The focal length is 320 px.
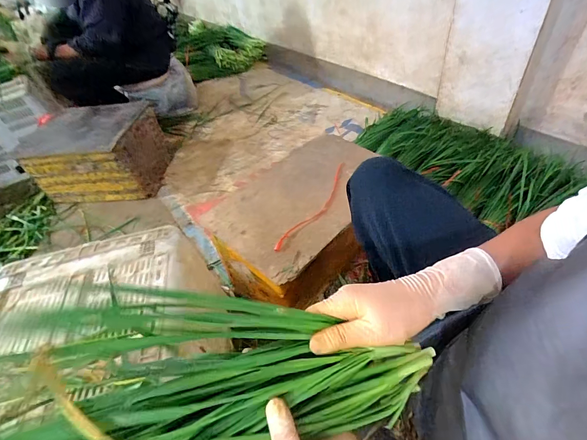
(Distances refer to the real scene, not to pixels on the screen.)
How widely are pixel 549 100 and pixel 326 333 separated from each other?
1175mm

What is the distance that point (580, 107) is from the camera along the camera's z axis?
3.124 ft

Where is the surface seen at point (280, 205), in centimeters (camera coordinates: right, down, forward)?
(-2.9, -3.5, 79.9)

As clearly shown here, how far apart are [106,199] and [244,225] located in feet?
2.734

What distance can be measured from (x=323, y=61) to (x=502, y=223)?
130.6 cm

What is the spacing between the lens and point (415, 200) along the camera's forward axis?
1.757 feet

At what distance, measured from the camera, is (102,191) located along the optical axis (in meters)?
1.275

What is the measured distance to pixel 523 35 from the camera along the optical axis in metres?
0.927

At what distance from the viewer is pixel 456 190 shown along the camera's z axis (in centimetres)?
98.6

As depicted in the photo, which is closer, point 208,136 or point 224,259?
point 224,259

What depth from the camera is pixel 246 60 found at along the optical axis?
1.906 meters

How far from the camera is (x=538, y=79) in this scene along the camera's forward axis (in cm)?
95.6

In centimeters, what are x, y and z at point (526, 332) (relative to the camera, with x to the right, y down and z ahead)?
(17.8, 8.6, 23.8)

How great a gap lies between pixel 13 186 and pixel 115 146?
1.924 feet

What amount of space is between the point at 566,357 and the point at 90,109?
156.8 cm

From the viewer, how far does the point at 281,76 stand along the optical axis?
1.875 meters

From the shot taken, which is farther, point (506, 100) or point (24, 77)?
point (24, 77)

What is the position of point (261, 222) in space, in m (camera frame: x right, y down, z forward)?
(-0.073, 0.004, 0.762)

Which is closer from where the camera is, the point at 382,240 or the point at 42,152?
the point at 382,240

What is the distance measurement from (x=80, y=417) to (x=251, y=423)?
0.120 m

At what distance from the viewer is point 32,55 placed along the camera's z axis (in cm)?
122.7

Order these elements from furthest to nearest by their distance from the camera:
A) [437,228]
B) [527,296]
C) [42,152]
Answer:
[42,152] > [437,228] > [527,296]

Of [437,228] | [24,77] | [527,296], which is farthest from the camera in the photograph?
[24,77]
